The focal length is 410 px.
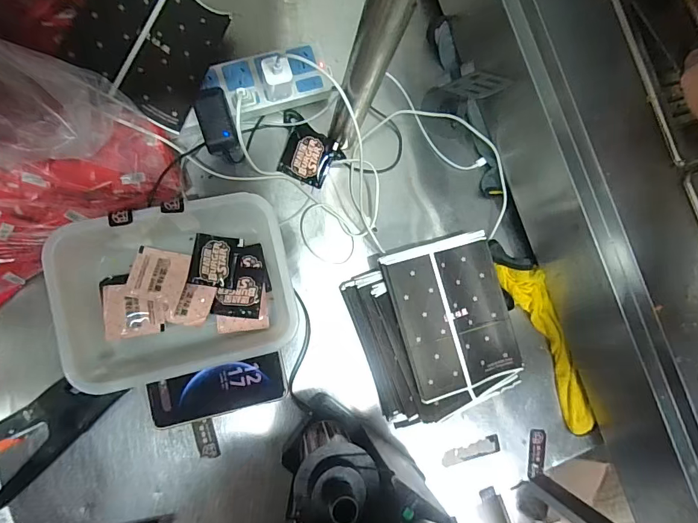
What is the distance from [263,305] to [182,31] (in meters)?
0.348

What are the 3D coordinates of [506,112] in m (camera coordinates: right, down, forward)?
(0.211, -0.199, 0.542)

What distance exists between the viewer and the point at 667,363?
43.2 cm

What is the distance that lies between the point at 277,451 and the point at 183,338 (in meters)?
0.186

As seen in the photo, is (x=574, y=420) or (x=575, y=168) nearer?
(x=575, y=168)

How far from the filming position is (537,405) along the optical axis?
0.564 m

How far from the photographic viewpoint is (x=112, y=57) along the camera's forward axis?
0.440 meters

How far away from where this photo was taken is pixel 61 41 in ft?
1.400

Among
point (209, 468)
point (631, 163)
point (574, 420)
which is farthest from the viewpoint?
point (574, 420)

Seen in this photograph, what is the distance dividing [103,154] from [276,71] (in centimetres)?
21.4

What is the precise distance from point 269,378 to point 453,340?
23.3 centimetres

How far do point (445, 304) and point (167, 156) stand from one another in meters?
0.380

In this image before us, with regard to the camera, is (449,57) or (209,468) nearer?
(209,468)

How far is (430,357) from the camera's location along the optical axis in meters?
0.502

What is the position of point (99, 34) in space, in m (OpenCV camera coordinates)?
(-0.270, -0.245, 0.437)

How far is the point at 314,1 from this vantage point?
561mm

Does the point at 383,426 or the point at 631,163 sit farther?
the point at 383,426

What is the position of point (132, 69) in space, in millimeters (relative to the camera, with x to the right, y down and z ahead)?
(-242, -215, 454)

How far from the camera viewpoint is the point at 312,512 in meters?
0.368

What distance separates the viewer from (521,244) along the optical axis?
568mm

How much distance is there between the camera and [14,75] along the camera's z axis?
367mm

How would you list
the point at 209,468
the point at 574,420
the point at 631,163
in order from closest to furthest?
the point at 631,163 < the point at 209,468 < the point at 574,420

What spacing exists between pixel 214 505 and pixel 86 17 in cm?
57.1
